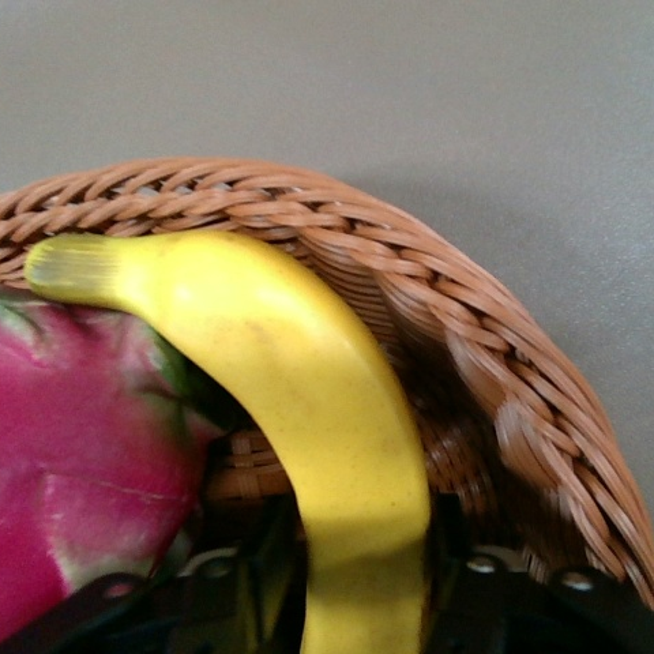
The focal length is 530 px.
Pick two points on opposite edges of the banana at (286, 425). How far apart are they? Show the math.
Actual span: about 12.1 cm
Endpoints: (146, 236), (422, 608)
Apparent span = sqrt((422 - 146)^2 + (608 - 236)^2) = 463 px
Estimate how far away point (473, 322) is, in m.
0.12
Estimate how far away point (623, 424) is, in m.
0.17
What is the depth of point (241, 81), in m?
0.21
